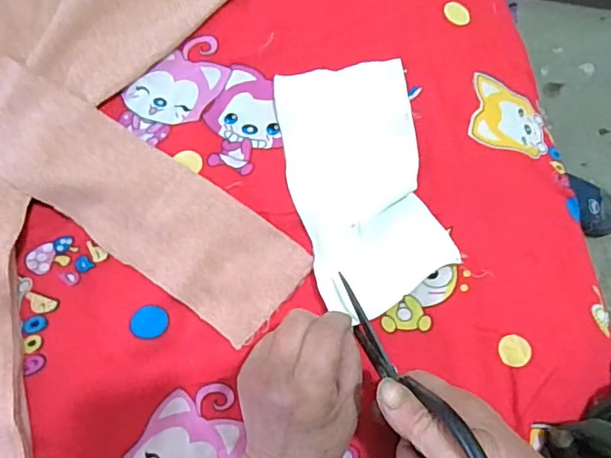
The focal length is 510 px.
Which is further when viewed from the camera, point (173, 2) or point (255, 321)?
point (173, 2)

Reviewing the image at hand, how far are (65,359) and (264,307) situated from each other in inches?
5.76

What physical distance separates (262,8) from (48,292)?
0.906 feet

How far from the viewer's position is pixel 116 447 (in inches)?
14.22

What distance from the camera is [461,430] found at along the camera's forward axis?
9.87 inches

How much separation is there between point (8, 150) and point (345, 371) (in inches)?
11.70

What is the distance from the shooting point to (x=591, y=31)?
0.960 metres

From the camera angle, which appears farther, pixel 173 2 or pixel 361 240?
pixel 173 2

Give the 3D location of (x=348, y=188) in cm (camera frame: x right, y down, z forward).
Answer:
(3.3, -3.1, 38.5)

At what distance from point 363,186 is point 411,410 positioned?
6.70 inches

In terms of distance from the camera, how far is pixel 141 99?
0.407 metres

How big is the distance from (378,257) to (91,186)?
21.9 cm

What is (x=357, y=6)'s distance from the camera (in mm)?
415

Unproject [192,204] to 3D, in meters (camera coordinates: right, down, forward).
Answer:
(-0.083, -0.018, 0.385)

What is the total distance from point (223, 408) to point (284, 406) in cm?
9.1

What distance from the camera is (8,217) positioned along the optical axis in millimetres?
372

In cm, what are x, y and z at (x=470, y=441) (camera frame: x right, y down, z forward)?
(7.9, 10.1, 24.6)

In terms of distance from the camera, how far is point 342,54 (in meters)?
0.412

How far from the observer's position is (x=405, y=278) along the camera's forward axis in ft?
1.205

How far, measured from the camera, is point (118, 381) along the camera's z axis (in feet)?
1.224

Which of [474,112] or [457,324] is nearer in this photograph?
[457,324]
